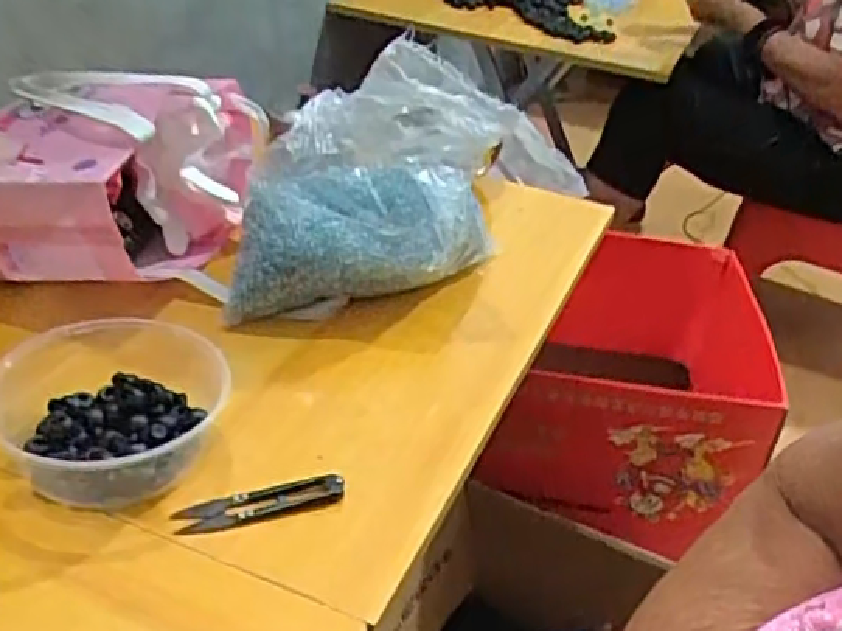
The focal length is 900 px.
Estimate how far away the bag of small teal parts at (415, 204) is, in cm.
71.3
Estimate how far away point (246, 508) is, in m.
0.54
